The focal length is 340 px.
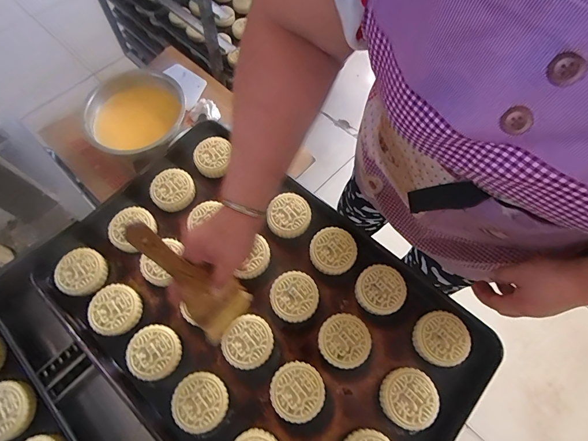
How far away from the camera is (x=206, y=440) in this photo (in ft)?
1.430

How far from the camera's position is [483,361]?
1.550 feet

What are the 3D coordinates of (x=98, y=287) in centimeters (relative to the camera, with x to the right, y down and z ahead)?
(-30.4, 10.4, 51.0)

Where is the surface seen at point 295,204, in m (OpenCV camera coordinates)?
(0.000, -0.027, 0.553)

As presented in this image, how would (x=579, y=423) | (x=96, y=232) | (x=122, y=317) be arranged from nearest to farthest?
(x=122, y=317)
(x=96, y=232)
(x=579, y=423)

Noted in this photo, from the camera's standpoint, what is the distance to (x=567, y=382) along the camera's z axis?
1.145m

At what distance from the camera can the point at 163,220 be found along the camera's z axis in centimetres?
56.0

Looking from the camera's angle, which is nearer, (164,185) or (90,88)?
(164,185)

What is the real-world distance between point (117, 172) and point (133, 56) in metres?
1.067

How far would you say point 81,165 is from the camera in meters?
0.755

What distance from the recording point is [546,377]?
3.778ft

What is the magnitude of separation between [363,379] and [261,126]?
0.366 metres

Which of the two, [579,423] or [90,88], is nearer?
[579,423]

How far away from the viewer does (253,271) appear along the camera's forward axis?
0.507 m

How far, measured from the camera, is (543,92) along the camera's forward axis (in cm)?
19.0

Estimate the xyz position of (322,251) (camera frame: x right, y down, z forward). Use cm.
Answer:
(4.3, 4.8, 52.2)

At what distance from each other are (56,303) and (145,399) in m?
0.196

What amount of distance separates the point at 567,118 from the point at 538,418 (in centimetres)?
123.8

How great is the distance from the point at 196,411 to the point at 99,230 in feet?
1.045

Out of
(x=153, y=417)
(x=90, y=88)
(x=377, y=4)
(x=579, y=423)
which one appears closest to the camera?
(x=377, y=4)

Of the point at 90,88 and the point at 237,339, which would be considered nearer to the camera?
the point at 237,339

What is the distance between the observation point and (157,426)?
1.412ft

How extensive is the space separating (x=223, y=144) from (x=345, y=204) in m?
0.454
